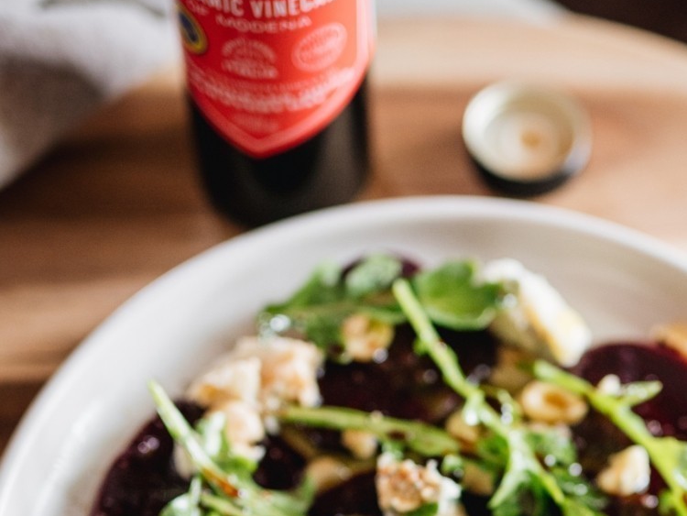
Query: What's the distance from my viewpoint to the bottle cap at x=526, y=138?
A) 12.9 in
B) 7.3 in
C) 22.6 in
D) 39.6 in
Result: C
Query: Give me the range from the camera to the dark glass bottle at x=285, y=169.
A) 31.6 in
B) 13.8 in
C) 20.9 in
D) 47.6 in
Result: C
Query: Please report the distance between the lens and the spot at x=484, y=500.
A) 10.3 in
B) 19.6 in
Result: B
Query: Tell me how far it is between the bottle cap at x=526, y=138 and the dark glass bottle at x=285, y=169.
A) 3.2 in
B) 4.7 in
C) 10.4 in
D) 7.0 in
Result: A
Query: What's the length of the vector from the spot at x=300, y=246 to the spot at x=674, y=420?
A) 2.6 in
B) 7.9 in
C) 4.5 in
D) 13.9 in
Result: C
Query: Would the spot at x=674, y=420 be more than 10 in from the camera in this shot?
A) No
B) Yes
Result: B
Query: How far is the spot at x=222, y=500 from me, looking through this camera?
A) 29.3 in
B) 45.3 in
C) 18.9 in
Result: C
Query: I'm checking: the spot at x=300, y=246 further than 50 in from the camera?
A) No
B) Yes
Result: A
